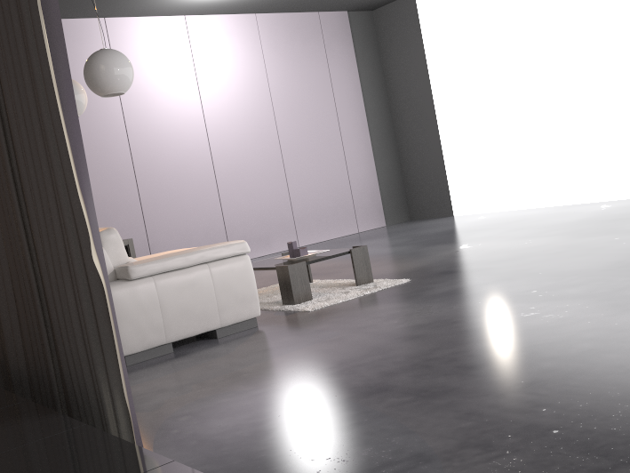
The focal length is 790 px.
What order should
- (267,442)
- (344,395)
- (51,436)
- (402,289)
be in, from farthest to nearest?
(402,289), (344,395), (267,442), (51,436)

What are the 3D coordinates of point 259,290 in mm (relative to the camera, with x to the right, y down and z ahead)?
(-444, 433, 6365)

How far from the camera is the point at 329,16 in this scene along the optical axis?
10.5 meters

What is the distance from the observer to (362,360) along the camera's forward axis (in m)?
3.43

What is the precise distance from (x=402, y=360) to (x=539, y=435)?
44.8 inches

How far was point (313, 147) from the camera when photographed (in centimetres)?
1026

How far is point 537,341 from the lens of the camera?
3.19 metres

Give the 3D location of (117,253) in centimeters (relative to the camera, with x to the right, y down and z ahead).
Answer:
(-113, 10, 452)

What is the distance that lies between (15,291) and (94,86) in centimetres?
223

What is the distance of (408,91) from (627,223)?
4921mm

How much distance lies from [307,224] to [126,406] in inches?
313

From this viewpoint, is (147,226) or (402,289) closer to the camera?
(402,289)

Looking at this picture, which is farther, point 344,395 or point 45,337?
point 344,395

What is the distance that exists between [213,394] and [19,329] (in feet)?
2.72

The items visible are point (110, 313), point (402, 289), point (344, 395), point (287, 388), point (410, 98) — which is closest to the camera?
point (110, 313)

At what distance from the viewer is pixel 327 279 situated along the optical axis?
251 inches

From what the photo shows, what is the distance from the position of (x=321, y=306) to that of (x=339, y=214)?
18.0ft

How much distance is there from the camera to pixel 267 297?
5.87 meters

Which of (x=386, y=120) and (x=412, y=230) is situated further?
(x=386, y=120)

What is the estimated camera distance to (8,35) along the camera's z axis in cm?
240

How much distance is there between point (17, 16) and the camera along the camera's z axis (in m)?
2.34

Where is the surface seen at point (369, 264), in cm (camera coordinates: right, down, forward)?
(39, 20, 564)

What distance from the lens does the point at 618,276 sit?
13.9ft
